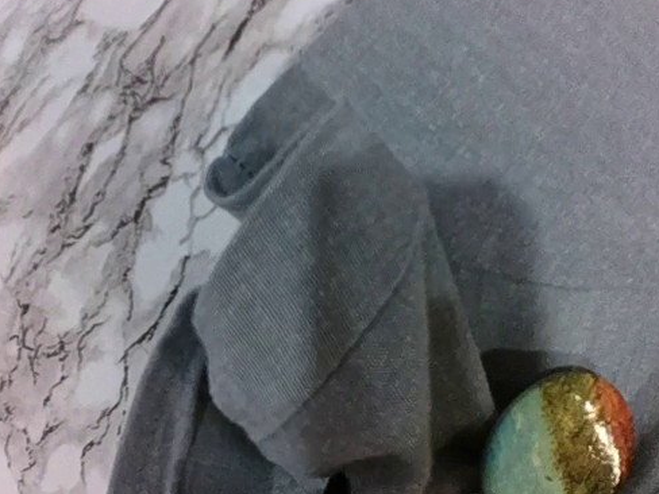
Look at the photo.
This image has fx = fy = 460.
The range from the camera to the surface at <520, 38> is 10 cm.
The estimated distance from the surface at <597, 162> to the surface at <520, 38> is 4 cm.
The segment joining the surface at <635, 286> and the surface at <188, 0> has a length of 14 cm.
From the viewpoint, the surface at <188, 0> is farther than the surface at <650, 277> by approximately 2 cm.
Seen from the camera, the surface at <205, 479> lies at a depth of 10 cm.
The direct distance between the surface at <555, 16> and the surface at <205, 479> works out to 15 cm.
